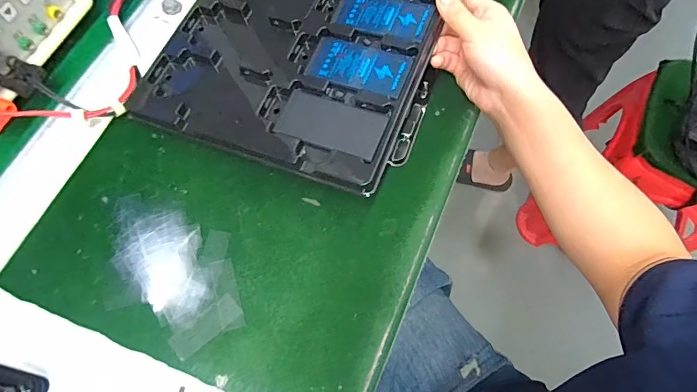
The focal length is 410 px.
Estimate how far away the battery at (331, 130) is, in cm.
33.6
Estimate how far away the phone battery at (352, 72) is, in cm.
35.4
